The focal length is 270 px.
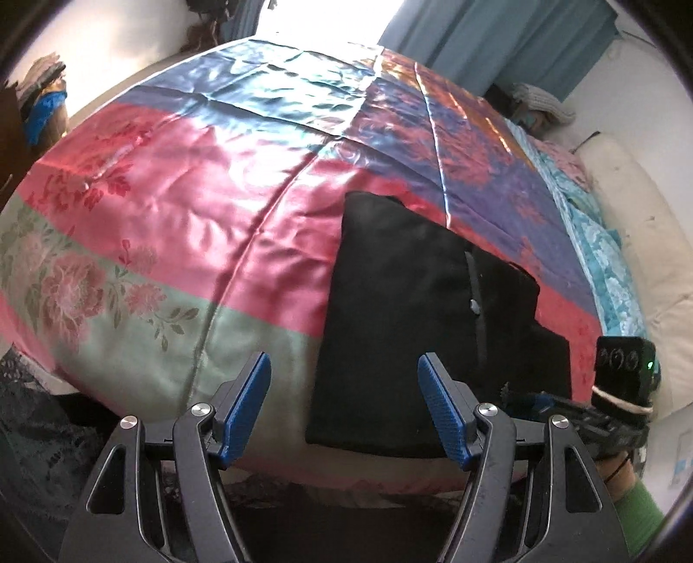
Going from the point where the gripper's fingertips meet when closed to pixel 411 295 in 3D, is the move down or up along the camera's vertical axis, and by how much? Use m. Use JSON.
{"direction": "up", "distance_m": 0.027}

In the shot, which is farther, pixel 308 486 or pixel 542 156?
pixel 542 156

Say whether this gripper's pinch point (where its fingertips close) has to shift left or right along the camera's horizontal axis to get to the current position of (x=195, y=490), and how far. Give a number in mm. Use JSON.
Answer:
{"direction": "left", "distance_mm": 34}

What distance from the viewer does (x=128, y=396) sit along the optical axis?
0.138m

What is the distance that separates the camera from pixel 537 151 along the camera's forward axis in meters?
1.124

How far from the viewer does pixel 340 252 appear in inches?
9.49

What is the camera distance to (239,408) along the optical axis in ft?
0.252

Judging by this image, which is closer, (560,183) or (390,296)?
(390,296)

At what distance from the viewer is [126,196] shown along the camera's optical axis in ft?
0.654

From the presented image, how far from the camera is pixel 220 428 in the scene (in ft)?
0.218

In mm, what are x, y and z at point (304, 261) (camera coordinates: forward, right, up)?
(239, -35, 23)

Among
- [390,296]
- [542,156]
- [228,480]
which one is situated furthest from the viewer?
[542,156]

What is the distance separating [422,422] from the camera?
7.56 inches

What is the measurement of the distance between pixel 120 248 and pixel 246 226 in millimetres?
127

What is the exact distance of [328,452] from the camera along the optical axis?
16.8cm

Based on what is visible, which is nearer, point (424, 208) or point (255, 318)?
point (255, 318)

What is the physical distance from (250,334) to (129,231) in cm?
15.7

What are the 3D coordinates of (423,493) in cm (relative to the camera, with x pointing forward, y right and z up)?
(19.2, 7.7, -19.8)

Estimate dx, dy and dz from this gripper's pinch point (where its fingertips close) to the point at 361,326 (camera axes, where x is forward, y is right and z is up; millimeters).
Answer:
(80, 15, 3)

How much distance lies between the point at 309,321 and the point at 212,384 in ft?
0.300

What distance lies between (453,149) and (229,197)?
1.723 feet

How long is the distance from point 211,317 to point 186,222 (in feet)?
0.329

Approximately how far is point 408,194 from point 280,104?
0.880 feet

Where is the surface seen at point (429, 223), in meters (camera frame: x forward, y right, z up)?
(0.281, 0.096, 0.071)

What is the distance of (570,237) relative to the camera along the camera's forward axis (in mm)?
672

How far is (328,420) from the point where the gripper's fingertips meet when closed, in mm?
71

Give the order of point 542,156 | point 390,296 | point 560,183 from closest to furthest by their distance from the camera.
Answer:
point 390,296, point 560,183, point 542,156
